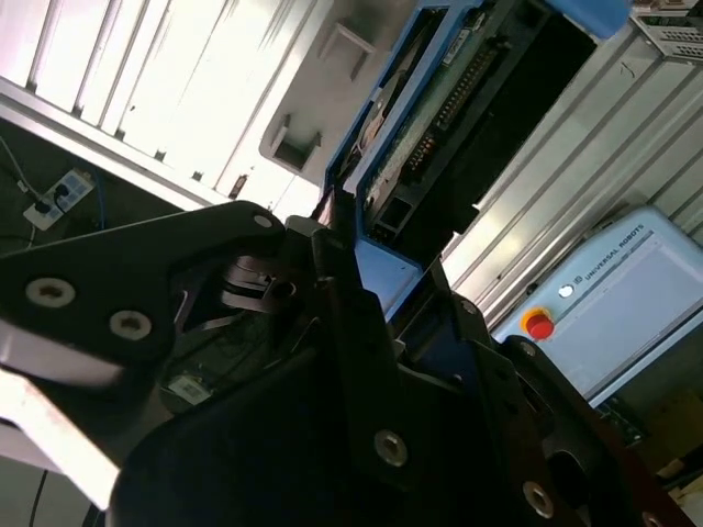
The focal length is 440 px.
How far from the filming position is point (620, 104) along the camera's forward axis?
0.432 meters

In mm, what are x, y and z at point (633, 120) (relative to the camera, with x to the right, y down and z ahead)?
(290, -144, 441)

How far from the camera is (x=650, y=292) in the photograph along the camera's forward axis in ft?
1.686

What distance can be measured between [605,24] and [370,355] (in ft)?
0.310

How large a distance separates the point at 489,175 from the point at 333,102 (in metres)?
0.313

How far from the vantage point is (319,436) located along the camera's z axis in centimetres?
7.0

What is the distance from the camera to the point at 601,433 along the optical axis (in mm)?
100

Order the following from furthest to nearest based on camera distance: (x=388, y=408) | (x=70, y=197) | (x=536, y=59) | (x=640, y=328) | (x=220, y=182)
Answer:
1. (x=70, y=197)
2. (x=640, y=328)
3. (x=220, y=182)
4. (x=536, y=59)
5. (x=388, y=408)

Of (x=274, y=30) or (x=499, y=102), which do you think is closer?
(x=499, y=102)

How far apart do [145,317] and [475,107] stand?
9.4cm

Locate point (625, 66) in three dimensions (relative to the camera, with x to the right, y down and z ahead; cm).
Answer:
(26.5, -18.6, 41.3)

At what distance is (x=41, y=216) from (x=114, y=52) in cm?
116.2

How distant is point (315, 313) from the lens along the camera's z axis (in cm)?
9.7

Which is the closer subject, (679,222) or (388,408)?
(388,408)

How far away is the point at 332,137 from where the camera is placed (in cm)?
42.0

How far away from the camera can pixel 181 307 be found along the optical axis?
94mm

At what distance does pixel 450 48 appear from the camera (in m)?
0.129

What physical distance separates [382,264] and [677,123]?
48.0 centimetres

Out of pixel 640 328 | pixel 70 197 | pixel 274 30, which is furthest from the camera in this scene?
pixel 70 197

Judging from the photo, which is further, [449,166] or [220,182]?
[220,182]

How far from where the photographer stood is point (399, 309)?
5.55 inches

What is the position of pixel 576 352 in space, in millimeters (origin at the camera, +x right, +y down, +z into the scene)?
(290, 119, 554)

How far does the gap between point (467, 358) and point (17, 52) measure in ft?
1.525
